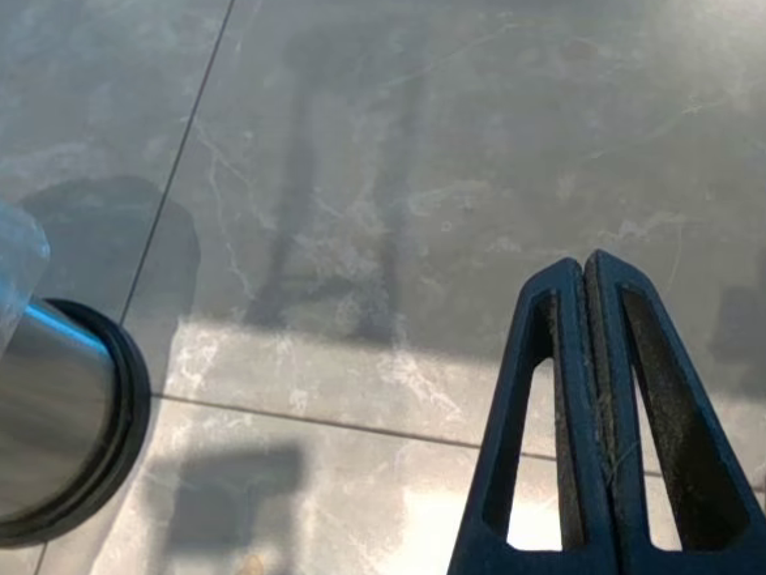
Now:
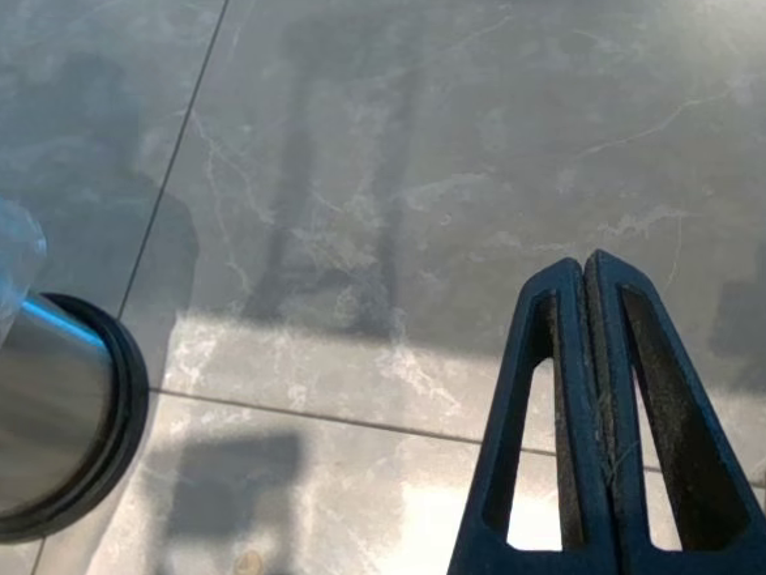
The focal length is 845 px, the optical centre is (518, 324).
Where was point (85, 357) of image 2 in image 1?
[87, 362]
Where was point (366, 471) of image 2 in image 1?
[367, 476]
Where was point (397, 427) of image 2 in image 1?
[398, 432]
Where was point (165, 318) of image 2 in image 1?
[167, 323]
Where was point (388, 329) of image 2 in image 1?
[389, 335]
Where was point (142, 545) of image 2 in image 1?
[144, 550]
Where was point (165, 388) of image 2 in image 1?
[166, 394]
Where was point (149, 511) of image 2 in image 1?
[151, 516]
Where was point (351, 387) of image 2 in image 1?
[352, 392]
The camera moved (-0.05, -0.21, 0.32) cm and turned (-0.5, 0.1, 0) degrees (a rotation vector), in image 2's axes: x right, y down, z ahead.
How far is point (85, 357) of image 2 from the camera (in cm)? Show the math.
Same point in image 1: (87, 362)
Lens distortion: small
Without the rotation = (87, 362) rotated by (0.5, -0.1, 0) degrees = (85, 355)
Parallax in y = 355 - 357 = -2 px, too small to triangulate
Estimated depth ≈ 69.9 cm
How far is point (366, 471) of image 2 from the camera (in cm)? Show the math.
Same point in image 1: (367, 476)
Lens distortion: small
Without the rotation = (367, 476) rotated by (0.5, -0.1, 0) degrees = (366, 468)
Parallax in y = 468 - 471 = -3 px, too small to triangulate
Estimated depth ≈ 71.5 cm
